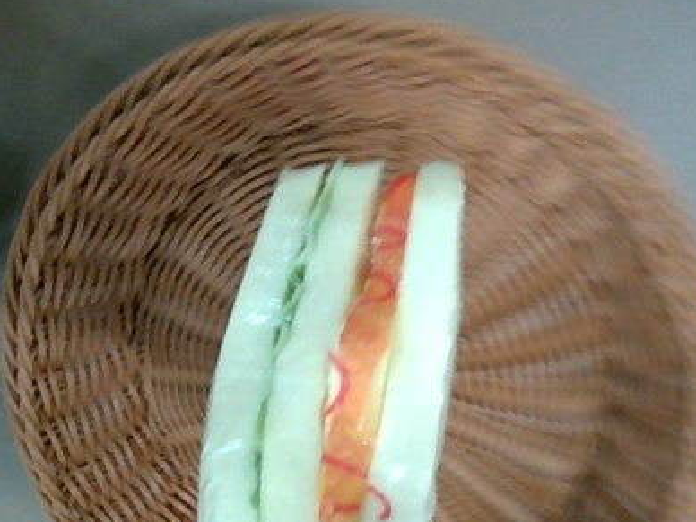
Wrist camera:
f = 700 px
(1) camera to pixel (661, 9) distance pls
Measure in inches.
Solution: 10.4
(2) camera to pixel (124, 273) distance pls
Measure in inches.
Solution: 12.3
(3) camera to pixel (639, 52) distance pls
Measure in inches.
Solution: 10.6
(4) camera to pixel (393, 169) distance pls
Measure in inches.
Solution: 11.2
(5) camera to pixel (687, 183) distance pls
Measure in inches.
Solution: 10.7
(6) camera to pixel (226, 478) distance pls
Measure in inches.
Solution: 4.8
